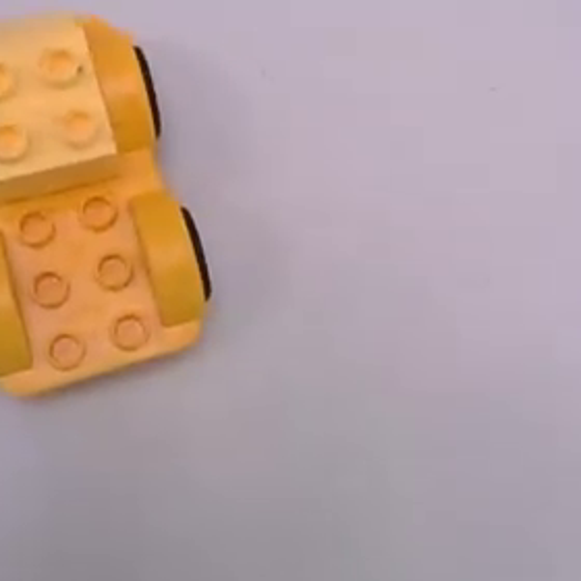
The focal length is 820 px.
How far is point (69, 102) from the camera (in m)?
0.19
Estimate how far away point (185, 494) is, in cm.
21.4
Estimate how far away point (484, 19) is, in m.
0.28
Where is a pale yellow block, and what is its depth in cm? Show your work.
Location: (40, 121)
Edges: (14, 21), (56, 190)
Apparent size = √((56 - 14)² + (190 - 21)²) = 174 px
Actual size ≈ 4.3 cm
Distance = focal length × actual size / apparent size = 820 × 4.3 / 174 = 20.3 cm
